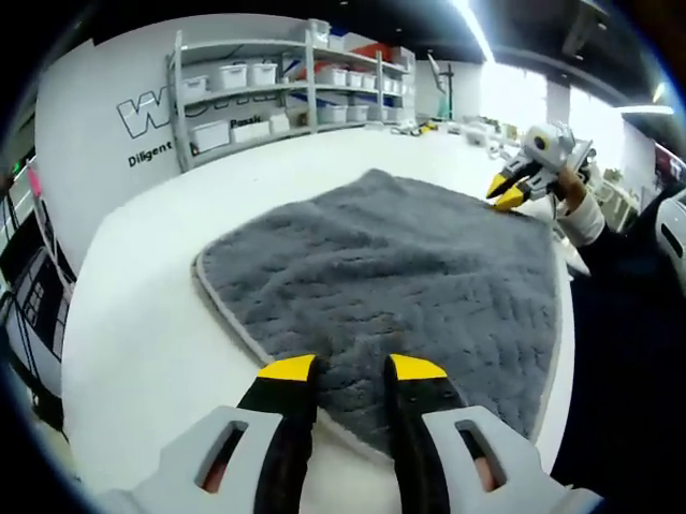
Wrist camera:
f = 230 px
Tell me the distance from the camera to point 174,262. (Unit: cm)
Answer:
23.4 cm
Tell me the distance from the camera to the grey plush towel at 398,268. (Unit: cm)
Answer:
18.5 cm
Tell me the distance from the camera to point 319,451. (Unit: cm)
Answer:
8.7 cm
